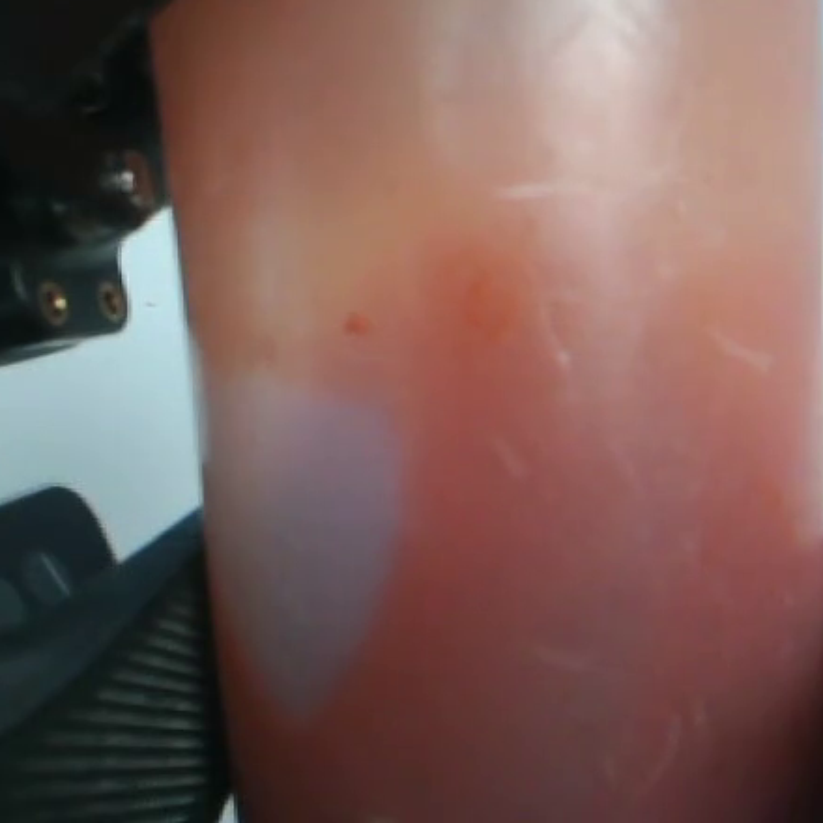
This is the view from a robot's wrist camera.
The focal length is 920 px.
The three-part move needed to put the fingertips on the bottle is 0.004m left, 0.059m up and 0.023m back.
